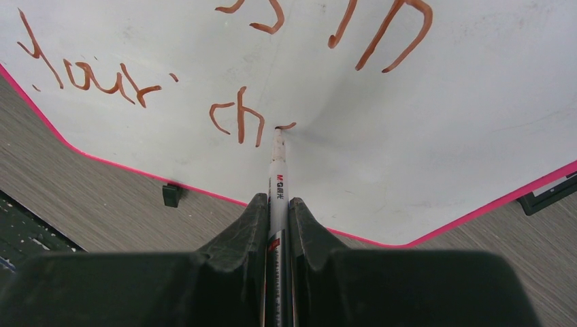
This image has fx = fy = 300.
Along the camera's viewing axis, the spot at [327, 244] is 8.5 centimeters out.
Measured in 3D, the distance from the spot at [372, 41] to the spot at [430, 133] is 6.3 centimeters.
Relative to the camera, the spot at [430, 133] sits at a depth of 15.3 centimeters.
